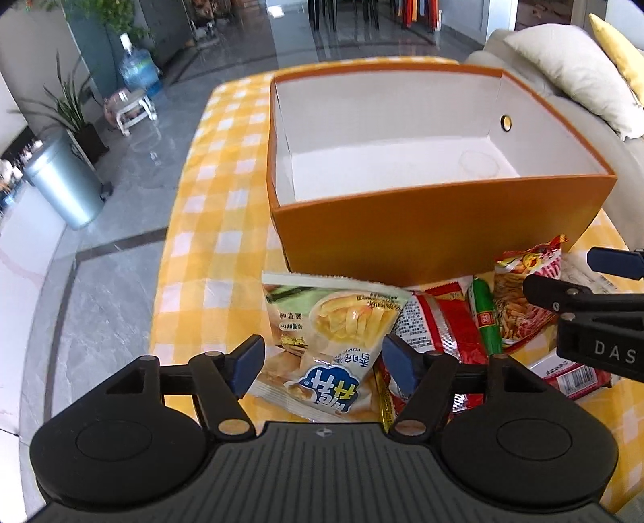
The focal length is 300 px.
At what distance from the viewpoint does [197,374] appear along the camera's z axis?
0.083 meters

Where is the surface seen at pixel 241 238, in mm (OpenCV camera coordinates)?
(-85, -32, 300)

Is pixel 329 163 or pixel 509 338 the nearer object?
pixel 509 338

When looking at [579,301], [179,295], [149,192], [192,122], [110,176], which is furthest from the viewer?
[192,122]

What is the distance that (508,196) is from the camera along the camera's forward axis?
0.167 meters

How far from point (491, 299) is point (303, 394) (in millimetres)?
165

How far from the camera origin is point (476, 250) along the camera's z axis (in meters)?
0.216

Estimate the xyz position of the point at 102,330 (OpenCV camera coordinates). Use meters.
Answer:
(-0.664, 0.186, 0.712)

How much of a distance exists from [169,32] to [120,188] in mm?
2117

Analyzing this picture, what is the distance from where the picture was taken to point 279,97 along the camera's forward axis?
0.955ft

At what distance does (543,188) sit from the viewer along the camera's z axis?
16.4 centimetres

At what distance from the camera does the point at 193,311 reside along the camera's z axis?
0.848ft

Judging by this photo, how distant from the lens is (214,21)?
3120mm

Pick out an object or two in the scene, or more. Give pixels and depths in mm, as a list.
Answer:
- red packet (450, 322): 200 mm
- pale potato chip bag (333, 322): 190 mm
- yellow checked tablecloth (193, 225): 316 mm
- orange box (438, 237): 196 mm

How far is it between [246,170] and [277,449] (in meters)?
0.360

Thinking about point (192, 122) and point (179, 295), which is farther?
point (192, 122)

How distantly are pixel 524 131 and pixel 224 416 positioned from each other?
399mm

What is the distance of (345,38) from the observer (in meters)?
1.908
